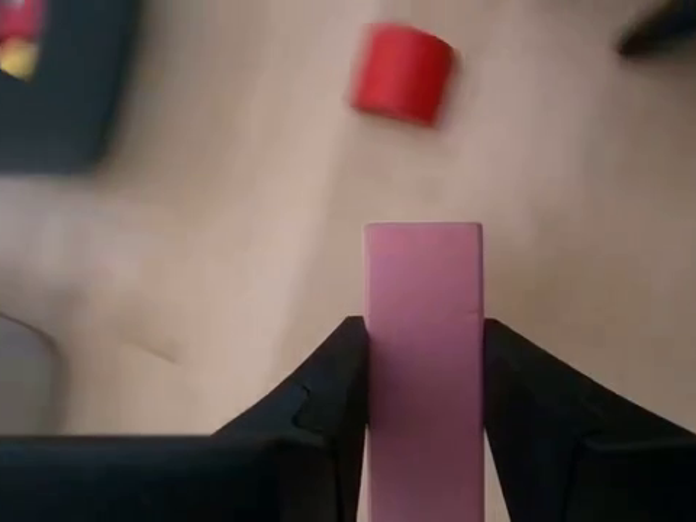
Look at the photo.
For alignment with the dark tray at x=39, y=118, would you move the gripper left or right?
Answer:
Left.
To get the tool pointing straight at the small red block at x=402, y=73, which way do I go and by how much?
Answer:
Left by 0.001 m; up by 0.063 m.
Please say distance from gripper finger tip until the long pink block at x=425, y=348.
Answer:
0.019 m.
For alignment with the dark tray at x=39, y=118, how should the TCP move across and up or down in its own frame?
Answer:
Left by 0.142 m; up by 0.048 m.
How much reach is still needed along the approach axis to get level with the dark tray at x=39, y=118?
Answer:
0.094 m.
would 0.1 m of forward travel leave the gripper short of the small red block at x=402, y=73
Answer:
No.
